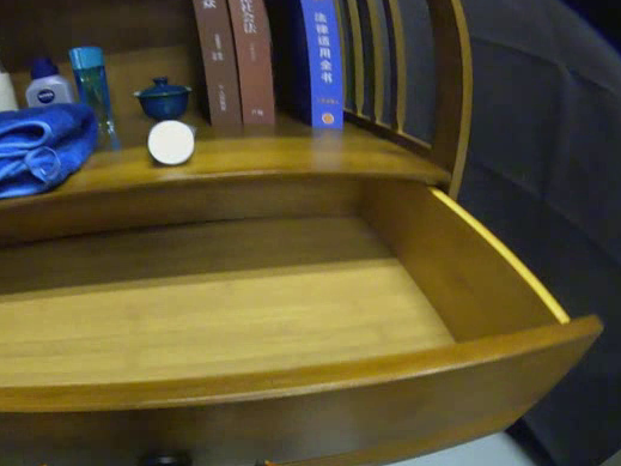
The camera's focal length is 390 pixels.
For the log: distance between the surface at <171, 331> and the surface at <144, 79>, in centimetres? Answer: Around 45.2 cm.
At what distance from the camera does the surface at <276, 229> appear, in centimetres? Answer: Around 45.5 cm.
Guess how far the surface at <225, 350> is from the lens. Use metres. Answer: Around 0.284 m.
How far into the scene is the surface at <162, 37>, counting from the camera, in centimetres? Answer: Around 50.3 cm.
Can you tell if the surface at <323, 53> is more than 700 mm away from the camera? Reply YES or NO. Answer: NO.
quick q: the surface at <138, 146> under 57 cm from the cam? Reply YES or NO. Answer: YES.
